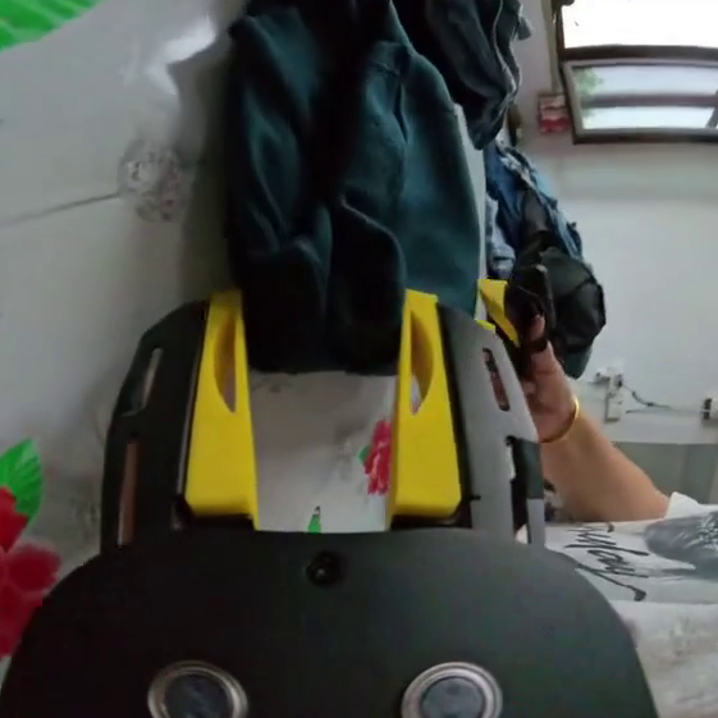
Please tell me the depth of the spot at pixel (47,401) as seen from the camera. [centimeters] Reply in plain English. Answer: The spot at pixel (47,401) appears at a camera distance of 9.3 centimeters.
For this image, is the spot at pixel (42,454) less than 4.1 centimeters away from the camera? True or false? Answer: False
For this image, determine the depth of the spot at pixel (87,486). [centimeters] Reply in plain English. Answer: In this image, the depth of the spot at pixel (87,486) is roughly 10.8 centimeters.
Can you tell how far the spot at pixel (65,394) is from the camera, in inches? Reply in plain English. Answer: Relative to the camera, the spot at pixel (65,394) sits at a depth of 3.9 inches.
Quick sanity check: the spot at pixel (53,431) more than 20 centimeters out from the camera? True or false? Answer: False
